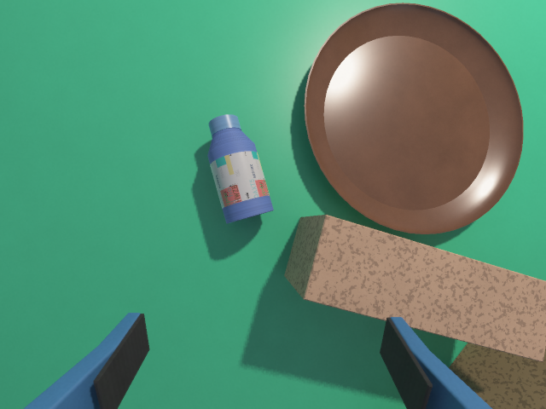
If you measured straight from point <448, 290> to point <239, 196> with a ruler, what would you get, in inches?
7 inches

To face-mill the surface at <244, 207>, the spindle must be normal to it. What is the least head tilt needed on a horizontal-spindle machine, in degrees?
81°

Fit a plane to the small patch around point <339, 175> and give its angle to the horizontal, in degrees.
26°

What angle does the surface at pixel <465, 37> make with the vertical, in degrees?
55°

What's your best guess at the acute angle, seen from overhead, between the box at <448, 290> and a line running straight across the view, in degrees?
16°

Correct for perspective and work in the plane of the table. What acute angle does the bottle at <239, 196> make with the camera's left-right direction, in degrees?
74°

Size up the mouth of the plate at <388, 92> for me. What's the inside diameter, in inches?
10 inches

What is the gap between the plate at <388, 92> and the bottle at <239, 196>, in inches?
2 inches

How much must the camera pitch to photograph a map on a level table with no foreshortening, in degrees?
8°

